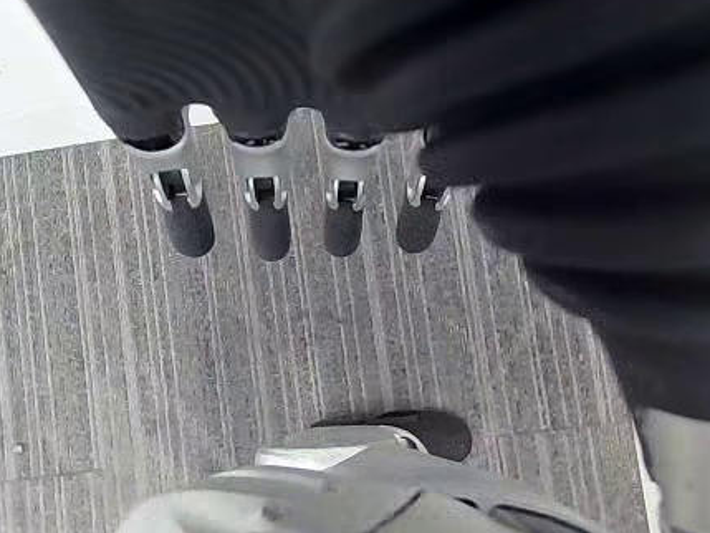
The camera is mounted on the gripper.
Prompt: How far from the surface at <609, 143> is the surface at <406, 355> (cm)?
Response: about 50.0 centimetres

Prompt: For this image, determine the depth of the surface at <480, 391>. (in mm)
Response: about 543 millimetres

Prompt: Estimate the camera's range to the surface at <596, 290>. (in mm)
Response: about 79 millimetres

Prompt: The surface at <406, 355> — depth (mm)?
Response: about 550 millimetres

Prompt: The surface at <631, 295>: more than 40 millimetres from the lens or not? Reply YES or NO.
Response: YES

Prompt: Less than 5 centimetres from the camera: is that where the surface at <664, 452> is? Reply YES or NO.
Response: NO

